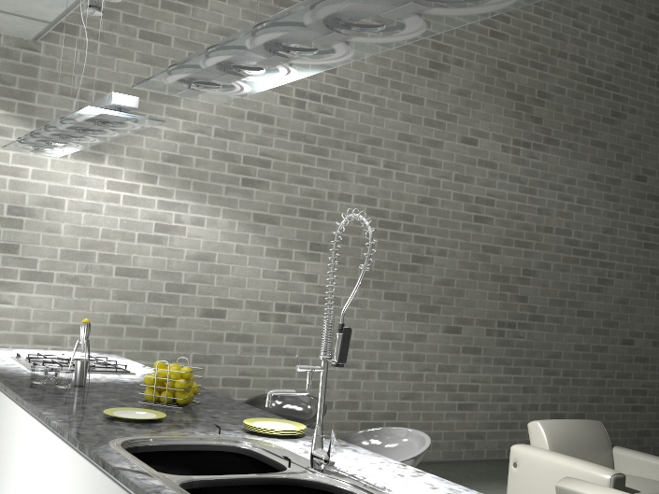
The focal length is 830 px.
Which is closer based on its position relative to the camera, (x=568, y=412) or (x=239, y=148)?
(x=239, y=148)

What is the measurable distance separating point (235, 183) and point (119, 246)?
3.48ft

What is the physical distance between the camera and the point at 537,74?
8238 millimetres

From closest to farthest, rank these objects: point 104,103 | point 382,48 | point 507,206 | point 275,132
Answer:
1. point 382,48
2. point 104,103
3. point 275,132
4. point 507,206

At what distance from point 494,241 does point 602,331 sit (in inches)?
69.9

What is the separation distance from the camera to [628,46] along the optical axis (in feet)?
29.4

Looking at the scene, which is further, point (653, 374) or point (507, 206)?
point (653, 374)

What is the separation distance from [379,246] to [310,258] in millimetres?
710

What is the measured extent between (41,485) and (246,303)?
3.88m

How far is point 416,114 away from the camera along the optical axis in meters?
7.43

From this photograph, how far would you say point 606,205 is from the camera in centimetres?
880

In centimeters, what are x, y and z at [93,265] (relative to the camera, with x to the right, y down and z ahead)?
(-169, 13, 584)

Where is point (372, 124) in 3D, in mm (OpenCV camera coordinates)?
(366, -1051, 7164)

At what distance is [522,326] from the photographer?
26.8ft

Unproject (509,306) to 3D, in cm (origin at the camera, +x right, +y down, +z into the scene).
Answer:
(172, 57, 807)

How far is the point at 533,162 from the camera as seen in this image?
8218mm

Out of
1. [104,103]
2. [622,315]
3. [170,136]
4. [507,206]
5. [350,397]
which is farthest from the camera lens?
[622,315]

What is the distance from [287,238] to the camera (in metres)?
6.71

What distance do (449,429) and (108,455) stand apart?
5802mm

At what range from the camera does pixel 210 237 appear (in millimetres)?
6340

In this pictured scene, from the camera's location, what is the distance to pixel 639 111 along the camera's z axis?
9.07m

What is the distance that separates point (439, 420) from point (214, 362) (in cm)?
236

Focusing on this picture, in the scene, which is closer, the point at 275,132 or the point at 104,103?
the point at 104,103
